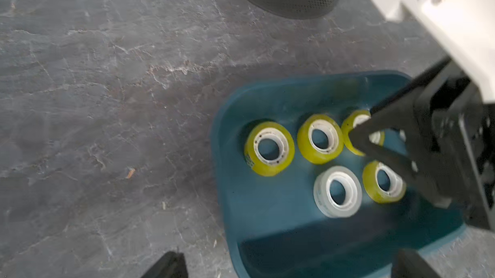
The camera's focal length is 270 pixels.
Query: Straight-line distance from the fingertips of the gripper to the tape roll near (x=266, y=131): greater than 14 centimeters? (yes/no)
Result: Yes.
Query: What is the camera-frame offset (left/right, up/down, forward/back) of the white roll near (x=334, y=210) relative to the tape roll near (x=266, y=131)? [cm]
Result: 6.6 centimeters right / 7.2 centimeters down / 1.2 centimeters back.
